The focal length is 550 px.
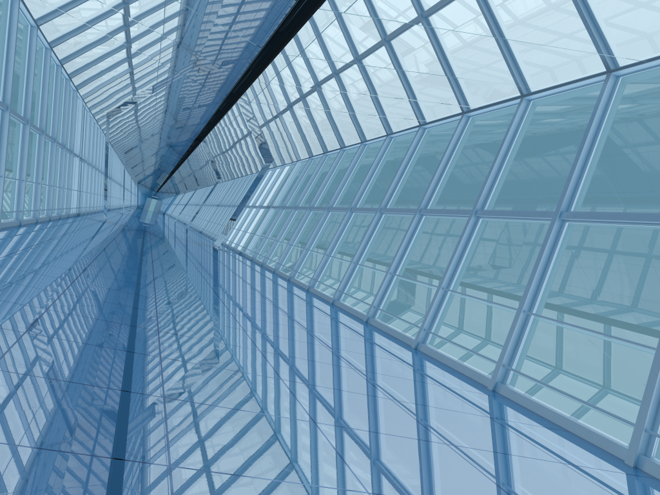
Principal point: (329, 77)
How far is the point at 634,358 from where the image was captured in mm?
43722

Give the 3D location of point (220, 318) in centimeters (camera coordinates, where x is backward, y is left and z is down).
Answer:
(-667, 134, 295)

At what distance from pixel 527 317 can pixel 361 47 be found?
398 centimetres

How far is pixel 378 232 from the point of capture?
31962 millimetres

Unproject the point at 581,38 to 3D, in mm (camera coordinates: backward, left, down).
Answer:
(-6640, -3055, -468)

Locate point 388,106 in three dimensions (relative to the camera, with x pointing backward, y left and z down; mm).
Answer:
(-11394, -1231, 610)

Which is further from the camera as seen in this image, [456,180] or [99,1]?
[456,180]

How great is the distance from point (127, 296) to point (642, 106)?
5359 cm

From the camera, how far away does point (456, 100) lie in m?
10.5

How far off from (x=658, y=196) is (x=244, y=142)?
44.2 m

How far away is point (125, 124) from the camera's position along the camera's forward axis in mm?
24046

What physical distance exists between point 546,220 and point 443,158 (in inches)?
152

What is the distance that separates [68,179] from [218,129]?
7.62 metres

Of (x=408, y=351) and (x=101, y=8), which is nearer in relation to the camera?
(x=408, y=351)

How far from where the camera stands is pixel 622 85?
165ft

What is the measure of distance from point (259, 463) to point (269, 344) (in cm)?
320

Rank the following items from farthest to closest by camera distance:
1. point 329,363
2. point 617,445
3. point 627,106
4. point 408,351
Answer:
point 627,106, point 408,351, point 329,363, point 617,445

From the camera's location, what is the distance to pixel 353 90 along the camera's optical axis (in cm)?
1007

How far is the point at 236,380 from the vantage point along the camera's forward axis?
4.17 metres

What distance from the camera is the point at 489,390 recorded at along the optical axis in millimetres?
6314

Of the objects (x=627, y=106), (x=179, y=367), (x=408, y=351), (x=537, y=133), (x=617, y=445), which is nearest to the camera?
(x=179, y=367)

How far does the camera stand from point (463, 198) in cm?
3853

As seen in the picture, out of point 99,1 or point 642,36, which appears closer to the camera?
point 642,36
